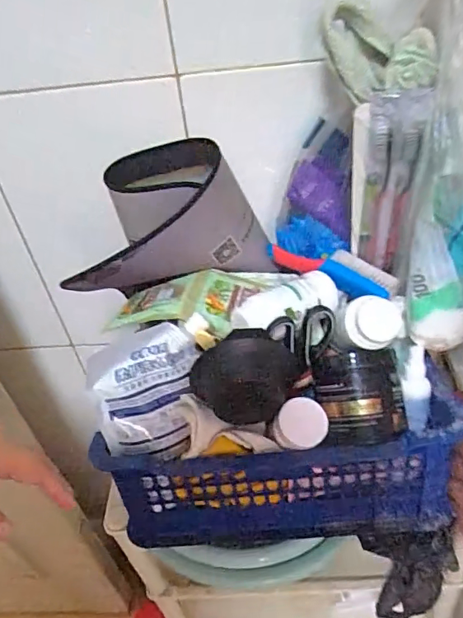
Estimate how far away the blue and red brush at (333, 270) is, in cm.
55.1
